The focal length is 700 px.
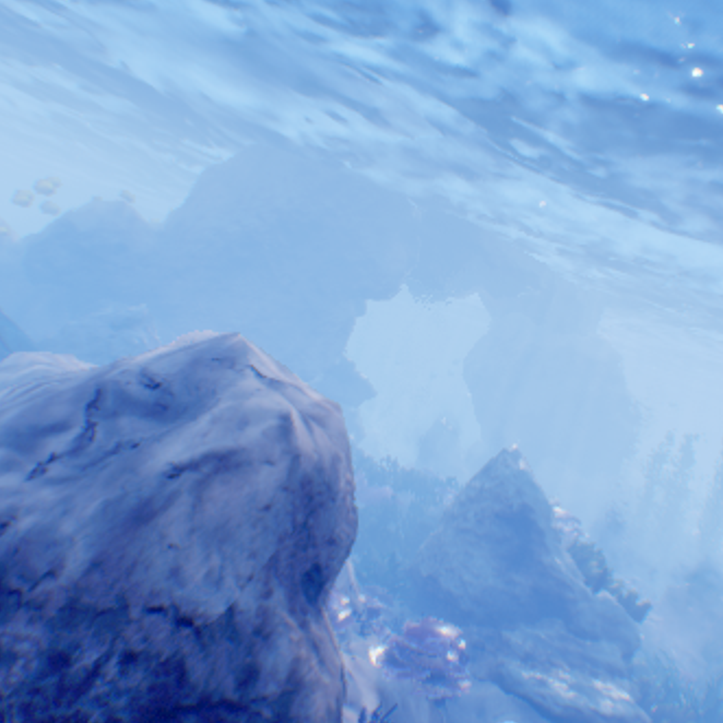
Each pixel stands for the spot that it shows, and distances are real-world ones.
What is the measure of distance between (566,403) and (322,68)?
2477 centimetres

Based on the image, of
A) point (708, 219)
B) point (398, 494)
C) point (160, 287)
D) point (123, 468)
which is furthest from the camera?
point (160, 287)

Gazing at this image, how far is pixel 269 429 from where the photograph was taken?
5.70 meters

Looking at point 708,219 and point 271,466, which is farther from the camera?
point 708,219

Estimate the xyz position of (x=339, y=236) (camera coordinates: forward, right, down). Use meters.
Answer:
(30.58, -0.81, -5.54)

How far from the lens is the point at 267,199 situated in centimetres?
2875

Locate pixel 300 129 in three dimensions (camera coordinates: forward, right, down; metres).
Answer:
(25.26, -2.10, -8.47)

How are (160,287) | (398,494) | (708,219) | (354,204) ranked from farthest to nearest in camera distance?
1. (354,204)
2. (160,287)
3. (398,494)
4. (708,219)

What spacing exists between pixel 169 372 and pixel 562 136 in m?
13.9

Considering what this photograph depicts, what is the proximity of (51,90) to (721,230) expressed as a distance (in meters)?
29.3

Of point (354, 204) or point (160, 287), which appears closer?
point (160, 287)

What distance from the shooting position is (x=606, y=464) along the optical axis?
3811cm

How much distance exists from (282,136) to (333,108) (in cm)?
599

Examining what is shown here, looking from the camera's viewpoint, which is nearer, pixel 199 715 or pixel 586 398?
pixel 199 715

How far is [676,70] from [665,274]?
57.8 feet

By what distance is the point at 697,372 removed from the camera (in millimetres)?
61073

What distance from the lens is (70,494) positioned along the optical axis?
212 inches

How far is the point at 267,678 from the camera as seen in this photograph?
17.0ft

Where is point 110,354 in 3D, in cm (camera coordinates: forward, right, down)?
(2255, -746, -32)

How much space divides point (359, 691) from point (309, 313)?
74.3ft

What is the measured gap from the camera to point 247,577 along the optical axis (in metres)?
5.23

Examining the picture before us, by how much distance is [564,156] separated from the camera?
1863 centimetres

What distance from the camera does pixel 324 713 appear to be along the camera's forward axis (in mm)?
5488
